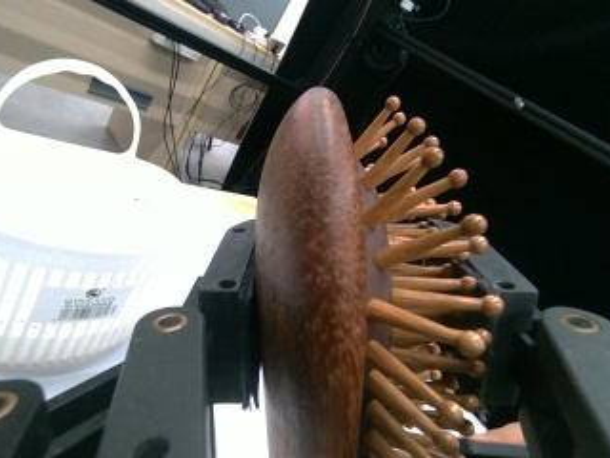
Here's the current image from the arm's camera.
The Euclidean distance from the hairbrush at pixel (309, 287) to point (101, 344) measures 0.25 m.
The range from the camera to point (264, 44) is 1.66 m.
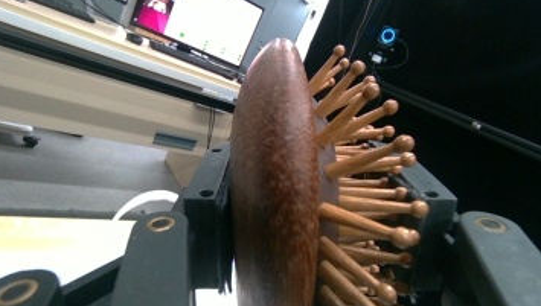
The Euclidean distance from point (66, 102) to the hairbrush at pixel (276, 195) measures 1.46 m.
The range from the camera to the hairbrush at pixel (276, 195) is 0.07 m.
